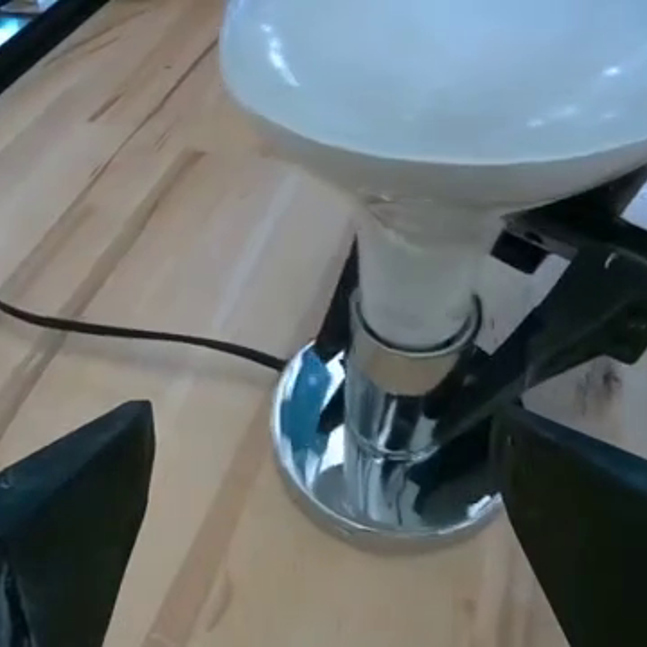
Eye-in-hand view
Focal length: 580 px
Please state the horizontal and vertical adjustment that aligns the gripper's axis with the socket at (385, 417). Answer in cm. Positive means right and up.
3.5, -4.2

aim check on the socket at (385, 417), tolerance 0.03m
No.

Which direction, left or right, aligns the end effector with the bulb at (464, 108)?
right

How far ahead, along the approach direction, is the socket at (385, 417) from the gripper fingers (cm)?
8.2

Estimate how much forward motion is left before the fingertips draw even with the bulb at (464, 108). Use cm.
1.8

